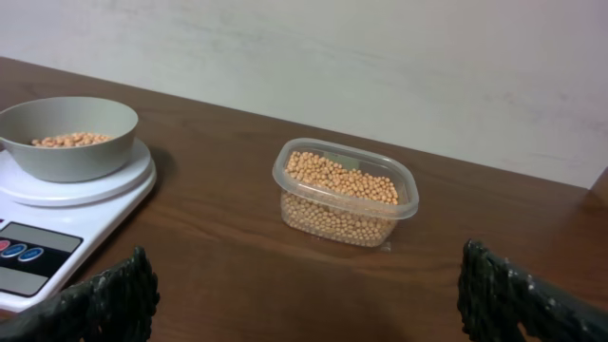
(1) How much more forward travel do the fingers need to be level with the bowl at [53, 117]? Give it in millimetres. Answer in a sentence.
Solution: The approach-axis offset between the TCP and the bowl at [53, 117] is 258 mm.
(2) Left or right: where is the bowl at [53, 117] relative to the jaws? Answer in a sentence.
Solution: To bring the tool in line with the bowl at [53, 117], nudge it left.
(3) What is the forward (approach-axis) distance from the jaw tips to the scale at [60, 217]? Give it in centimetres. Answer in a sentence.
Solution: Counting only the direction the gripper points, the scale at [60, 217] is ahead of the jaw tips by 16.5 cm.
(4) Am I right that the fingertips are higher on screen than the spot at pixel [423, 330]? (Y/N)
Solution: Y.
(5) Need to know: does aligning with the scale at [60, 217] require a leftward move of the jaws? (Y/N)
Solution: Y
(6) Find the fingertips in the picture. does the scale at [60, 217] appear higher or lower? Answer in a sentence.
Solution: The scale at [60, 217] is higher in the picture.
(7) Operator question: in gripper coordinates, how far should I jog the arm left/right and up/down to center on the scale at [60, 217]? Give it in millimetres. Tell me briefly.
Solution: Move 223 mm to the left and 86 mm down.
